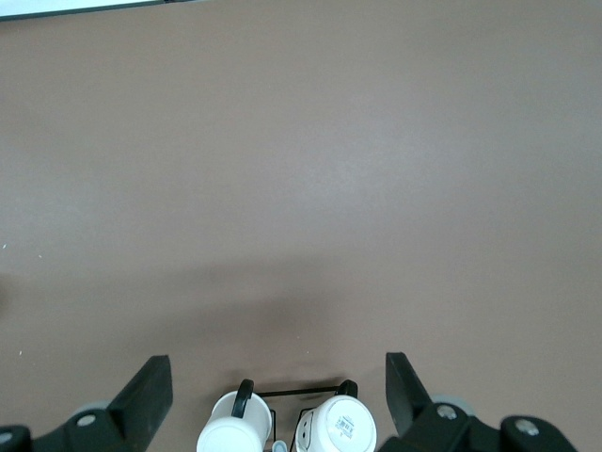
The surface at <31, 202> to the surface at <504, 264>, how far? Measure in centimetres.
approximately 80.4 centimetres
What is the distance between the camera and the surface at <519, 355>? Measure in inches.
approximately 24.1 inches
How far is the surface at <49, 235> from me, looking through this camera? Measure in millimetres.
approximately 615 millimetres
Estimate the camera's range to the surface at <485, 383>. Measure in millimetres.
approximately 616 millimetres
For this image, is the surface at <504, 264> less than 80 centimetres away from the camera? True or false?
true
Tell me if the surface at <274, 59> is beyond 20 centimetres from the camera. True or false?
true
